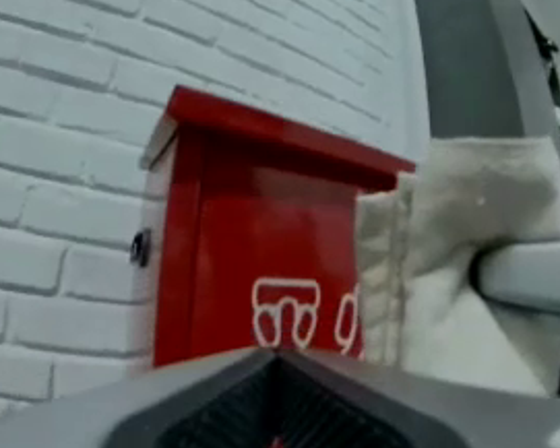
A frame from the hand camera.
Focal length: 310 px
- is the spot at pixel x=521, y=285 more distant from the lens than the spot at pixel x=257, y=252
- No.
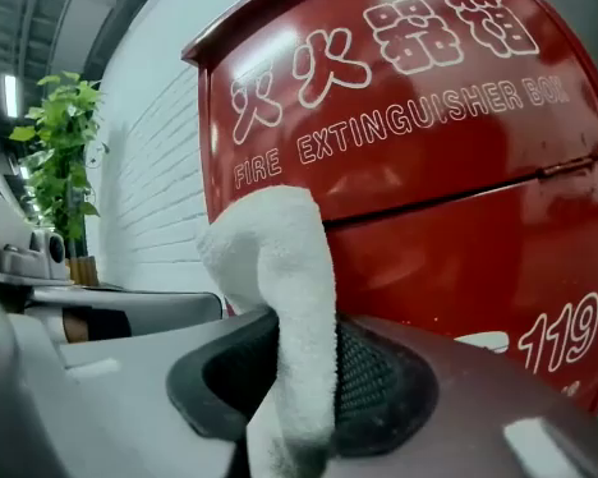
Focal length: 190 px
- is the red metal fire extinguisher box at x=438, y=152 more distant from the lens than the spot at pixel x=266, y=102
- No.
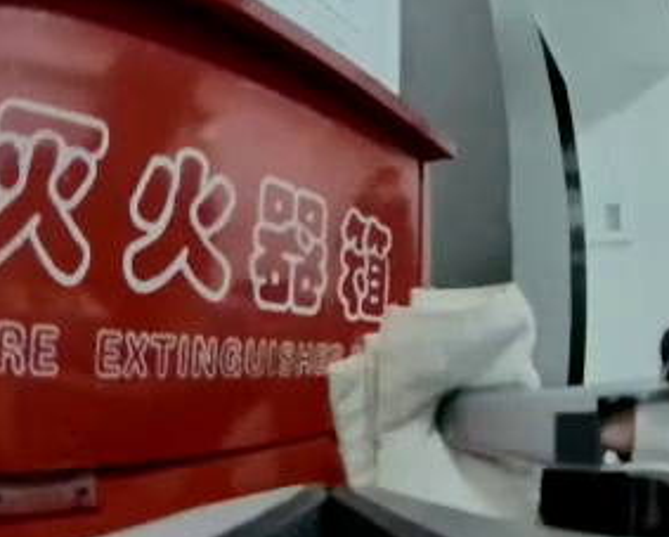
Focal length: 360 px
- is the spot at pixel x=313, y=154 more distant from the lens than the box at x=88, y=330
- Yes.
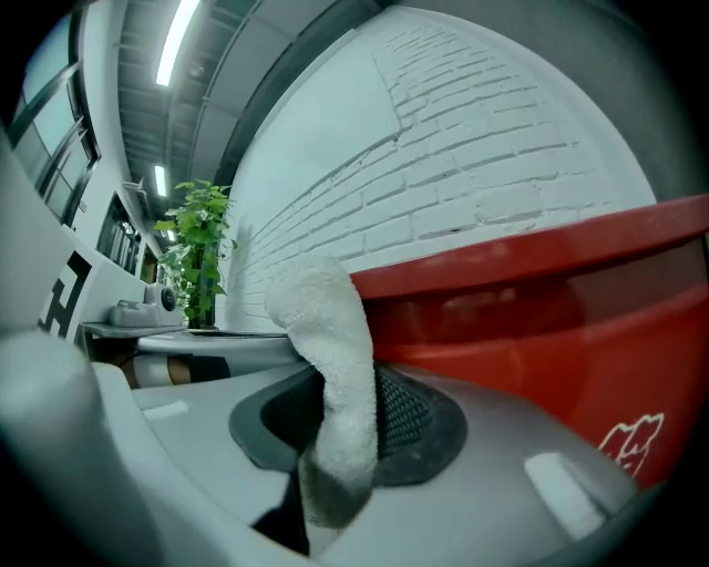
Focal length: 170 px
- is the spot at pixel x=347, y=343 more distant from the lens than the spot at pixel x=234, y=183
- No.
